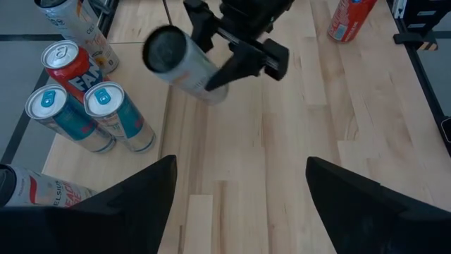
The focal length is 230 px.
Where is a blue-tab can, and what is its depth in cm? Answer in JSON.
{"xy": [53, 108], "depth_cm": 28.3}
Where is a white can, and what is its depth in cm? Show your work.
Location: (177, 62)
Endpoints: (174, 85), (199, 49)
Size in pixels = √((199 − 174)² + (85 − 49)²) = 44 px
True size ≈ 5.0 cm
Depth = focal length × true size / size in pixels = 230 × 5.0 / 44 = 26.1 cm
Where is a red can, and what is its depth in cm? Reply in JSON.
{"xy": [353, 10], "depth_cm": 46.1}
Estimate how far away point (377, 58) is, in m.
0.514
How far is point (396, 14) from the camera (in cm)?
56.8
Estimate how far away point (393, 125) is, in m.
0.443
